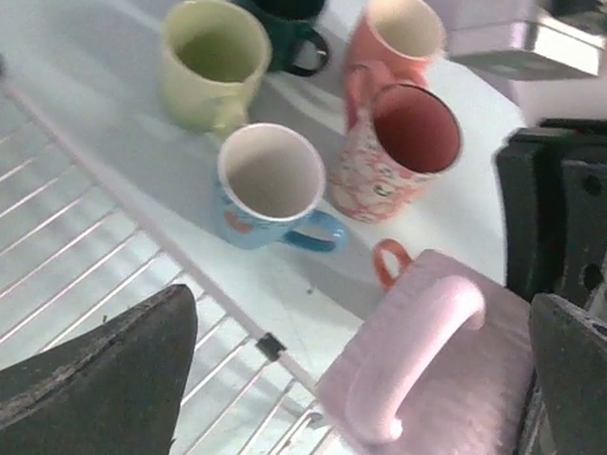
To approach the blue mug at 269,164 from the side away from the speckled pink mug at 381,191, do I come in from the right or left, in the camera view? left
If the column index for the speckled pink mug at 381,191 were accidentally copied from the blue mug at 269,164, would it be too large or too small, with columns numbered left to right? too small
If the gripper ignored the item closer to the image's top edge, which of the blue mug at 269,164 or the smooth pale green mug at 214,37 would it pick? the blue mug
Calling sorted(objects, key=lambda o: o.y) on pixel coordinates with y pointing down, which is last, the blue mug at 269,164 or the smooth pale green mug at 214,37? the blue mug
